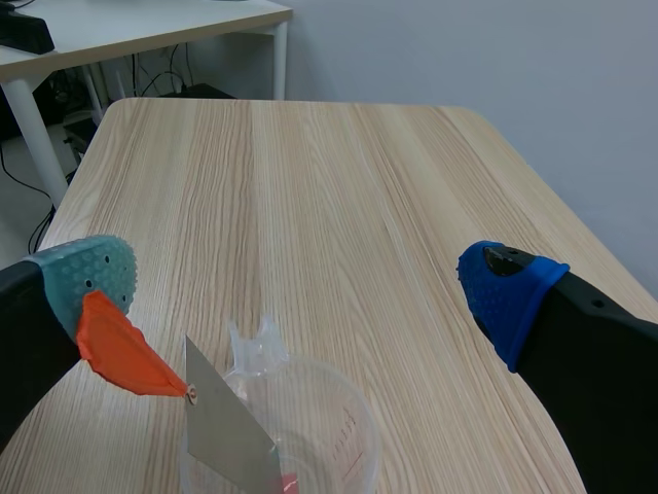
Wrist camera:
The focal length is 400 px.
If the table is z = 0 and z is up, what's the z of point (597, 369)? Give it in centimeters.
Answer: 22.7 cm.
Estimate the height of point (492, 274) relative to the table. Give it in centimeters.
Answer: 22.0 cm.
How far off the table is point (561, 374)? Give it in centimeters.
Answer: 21.7 cm.
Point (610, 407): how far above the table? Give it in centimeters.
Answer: 22.4 cm.
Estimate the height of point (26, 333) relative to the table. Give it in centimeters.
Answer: 21.5 cm.
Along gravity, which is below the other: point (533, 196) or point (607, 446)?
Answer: Point (533, 196).
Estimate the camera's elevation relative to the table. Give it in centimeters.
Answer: 28.9 cm.
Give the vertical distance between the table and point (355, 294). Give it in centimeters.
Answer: 0.0 cm.
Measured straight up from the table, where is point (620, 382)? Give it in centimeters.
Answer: 23.0 cm.
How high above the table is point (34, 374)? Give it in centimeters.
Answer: 20.7 cm.
